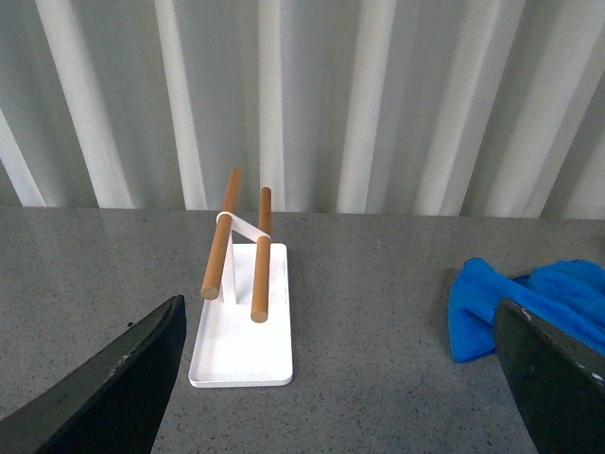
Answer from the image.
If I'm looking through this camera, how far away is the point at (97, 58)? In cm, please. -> ~56.0 cm
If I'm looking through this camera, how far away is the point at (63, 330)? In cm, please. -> ~44.1 cm
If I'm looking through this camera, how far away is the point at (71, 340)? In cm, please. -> ~42.8 cm
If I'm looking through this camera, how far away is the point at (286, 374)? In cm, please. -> ~39.8 cm
